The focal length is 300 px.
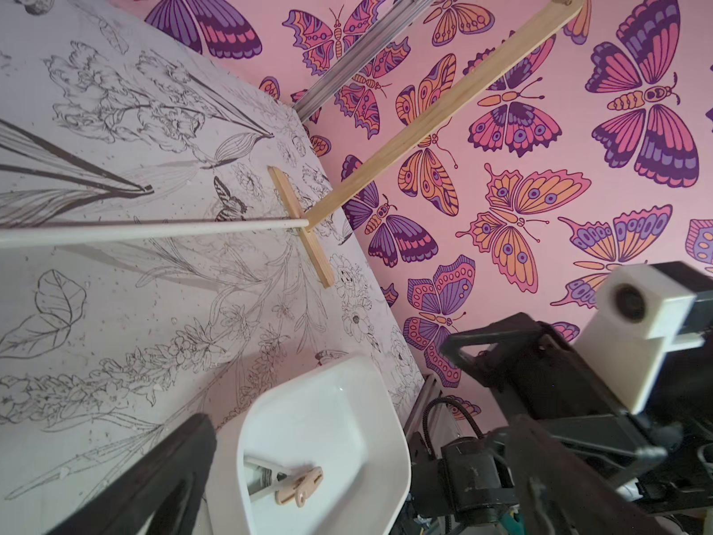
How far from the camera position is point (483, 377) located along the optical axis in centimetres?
24.6

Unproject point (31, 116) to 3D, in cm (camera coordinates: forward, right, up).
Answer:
(26.6, -28.5, 12.4)

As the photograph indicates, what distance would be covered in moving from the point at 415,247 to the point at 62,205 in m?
0.610

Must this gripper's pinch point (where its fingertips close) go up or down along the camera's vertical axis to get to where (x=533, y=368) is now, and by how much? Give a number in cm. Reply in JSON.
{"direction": "down", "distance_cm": 2.4}

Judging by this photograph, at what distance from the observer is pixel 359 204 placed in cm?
78.1

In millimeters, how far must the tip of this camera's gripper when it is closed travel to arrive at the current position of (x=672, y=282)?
186

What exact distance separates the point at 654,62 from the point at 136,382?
0.856 m

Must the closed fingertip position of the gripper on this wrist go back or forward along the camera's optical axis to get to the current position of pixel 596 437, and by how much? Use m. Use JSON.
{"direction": "forward", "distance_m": 0.067}

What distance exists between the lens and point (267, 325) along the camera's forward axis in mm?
383

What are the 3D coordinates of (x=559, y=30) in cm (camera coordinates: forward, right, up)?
(56.1, 39.2, 42.6)

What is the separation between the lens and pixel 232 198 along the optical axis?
0.434 m

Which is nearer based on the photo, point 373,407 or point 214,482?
point 214,482

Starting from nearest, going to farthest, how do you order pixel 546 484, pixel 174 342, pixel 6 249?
pixel 546 484 < pixel 6 249 < pixel 174 342

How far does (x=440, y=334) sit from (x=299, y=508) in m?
0.492

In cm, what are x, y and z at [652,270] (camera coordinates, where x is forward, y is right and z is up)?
(16.9, 17.1, -0.2)

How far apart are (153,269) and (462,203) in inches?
23.19

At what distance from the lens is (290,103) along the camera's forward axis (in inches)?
31.03

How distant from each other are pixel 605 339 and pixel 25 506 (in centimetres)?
36.1

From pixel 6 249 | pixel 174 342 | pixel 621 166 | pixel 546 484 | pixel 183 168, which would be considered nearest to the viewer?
pixel 546 484

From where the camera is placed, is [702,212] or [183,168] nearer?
[183,168]

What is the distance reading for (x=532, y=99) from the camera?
23.25 inches

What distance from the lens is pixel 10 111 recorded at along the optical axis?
0.838ft

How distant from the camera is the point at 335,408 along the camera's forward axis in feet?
1.347

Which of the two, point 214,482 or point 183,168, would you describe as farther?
point 183,168

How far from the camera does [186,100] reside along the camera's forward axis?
1.455ft

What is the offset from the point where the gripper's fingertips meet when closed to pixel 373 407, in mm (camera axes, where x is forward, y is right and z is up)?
(319, 21, -131)

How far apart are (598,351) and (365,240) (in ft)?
2.014
